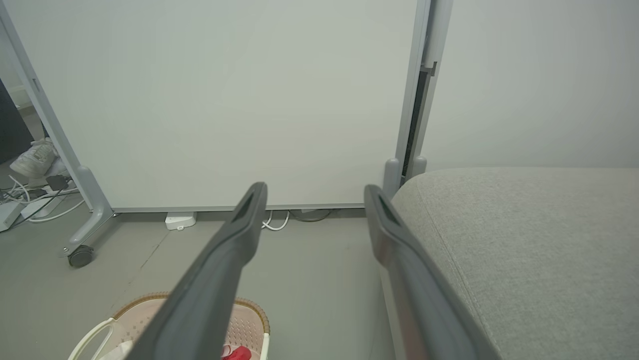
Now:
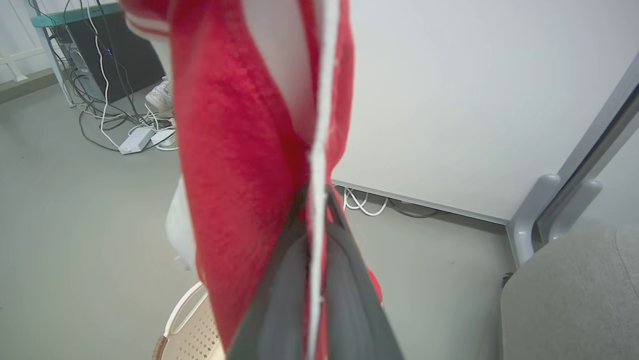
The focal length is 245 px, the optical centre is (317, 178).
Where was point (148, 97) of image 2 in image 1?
[13, 165]
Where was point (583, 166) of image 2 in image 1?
[409, 148]
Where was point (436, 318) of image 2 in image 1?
[341, 295]
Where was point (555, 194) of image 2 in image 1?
[401, 174]
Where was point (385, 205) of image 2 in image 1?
[288, 217]
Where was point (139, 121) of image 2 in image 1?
[3, 197]
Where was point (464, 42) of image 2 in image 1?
[301, 75]
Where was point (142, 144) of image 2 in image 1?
[9, 221]
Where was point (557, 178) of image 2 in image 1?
[396, 160]
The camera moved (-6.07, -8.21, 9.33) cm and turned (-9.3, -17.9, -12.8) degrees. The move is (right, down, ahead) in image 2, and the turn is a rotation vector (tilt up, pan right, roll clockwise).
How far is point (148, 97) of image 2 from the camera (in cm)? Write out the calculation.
Match in image 1: (13, 165)
Lens distortion: too large to triangulate
Estimated depth ≈ 109.7 cm
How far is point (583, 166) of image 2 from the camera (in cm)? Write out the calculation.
Match in image 1: (409, 148)
Lens distortion: too large to triangulate
Estimated depth ≈ 47.9 cm
